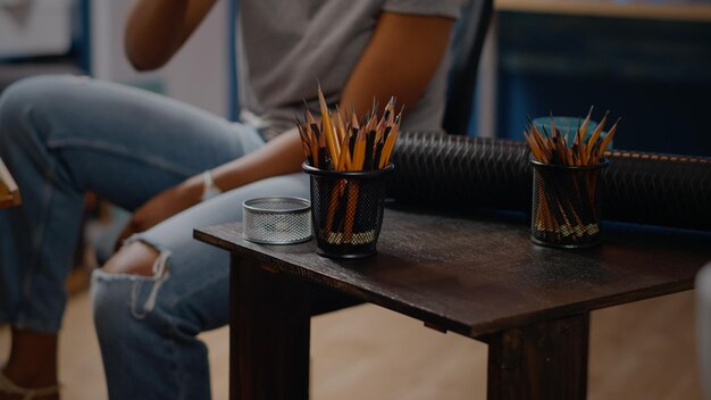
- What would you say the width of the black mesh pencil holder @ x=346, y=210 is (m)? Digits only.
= 0.10
